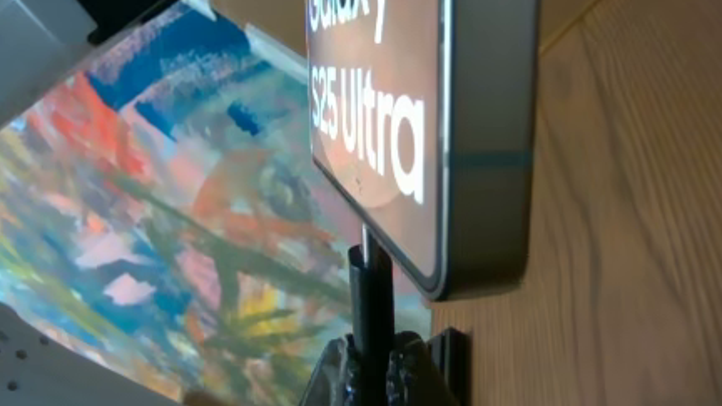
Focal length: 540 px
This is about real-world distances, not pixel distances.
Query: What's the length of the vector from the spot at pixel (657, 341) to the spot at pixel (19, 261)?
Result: 136.1 cm.
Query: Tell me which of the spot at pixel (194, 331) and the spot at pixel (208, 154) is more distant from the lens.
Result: The spot at pixel (194, 331).
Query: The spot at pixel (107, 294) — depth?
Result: 131.0 cm.
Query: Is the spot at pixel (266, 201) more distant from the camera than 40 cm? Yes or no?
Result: Yes.
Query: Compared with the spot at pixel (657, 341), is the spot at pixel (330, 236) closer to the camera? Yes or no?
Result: No.
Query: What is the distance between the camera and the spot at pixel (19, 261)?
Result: 127.4 cm.
